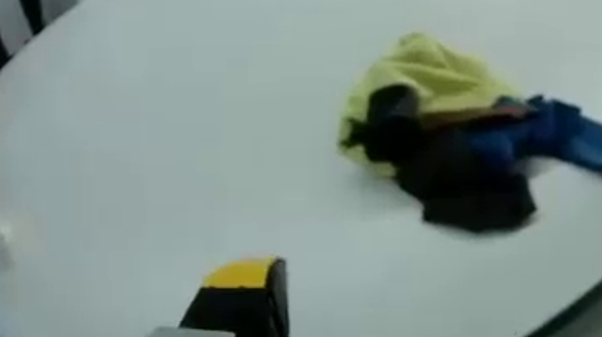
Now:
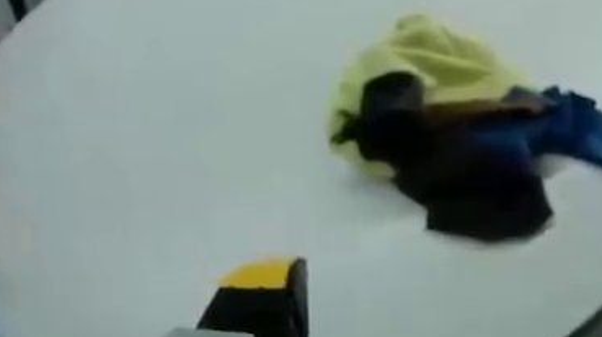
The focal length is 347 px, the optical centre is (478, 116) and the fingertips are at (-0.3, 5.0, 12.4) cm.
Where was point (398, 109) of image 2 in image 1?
[394, 116]
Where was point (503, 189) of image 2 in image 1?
[491, 187]
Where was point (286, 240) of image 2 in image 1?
[286, 237]
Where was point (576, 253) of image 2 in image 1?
[559, 245]
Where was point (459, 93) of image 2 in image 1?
[452, 102]
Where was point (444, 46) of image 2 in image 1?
[440, 61]
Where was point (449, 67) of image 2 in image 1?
[443, 79]
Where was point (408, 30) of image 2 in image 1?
[408, 47]
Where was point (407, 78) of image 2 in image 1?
[403, 90]
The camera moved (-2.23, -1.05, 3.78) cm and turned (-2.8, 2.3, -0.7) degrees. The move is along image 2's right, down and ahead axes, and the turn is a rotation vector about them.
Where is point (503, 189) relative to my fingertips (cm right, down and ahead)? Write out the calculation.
Match in image 1: (491, 187)
Lens distortion: small
Without the rotation = (491, 187) rotated by (2.8, -2.3, 0.7) degrees = (476, 170)
Parallax in x = 476 − 503 = -27 px
Pixels from centre = 476 − 478 = -2 px
Depth = (focal length × move right − pixels from centre × move ahead) ÷ parallax = (347 × (-2.23) − (-2) × 3.78) ÷ (-27) = (-773.81 − (-7.56)) ÷ (-27) = -766.25 ÷ (-27) = 28.4 cm
Right of the camera = (x − centre x) × depth ÷ focal length = (503 − 478) × 28.4 ÷ 347 = 2.0 cm
Down from the camera = (y − centre y) × depth ÷ focal length = (189 − 116) × 28.4 ÷ 347 = 6.0 cm
Offset = (right, down, depth) − fingertips = (2.0, 6.0, 28.4) − (-0.3, 5.0, 12.4) = (2.3, 1.0, 16.0) cm
Between the fingers? no
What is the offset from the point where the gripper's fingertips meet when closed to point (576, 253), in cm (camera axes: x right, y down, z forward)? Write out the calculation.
Match in image 1: (559, 245)
Lens distortion: too large to triangulate
Estimated depth ≈ 27.2 cm
Right of the camera ≈ 8.4 cm
Down from the camera ≈ 11.7 cm
Offset = (right, down, depth) − fingertips = (8.4, 11.7, 27.2) − (-0.3, 5.0, 12.4) = (8.7, 6.7, 14.8) cm
Between the fingers? no
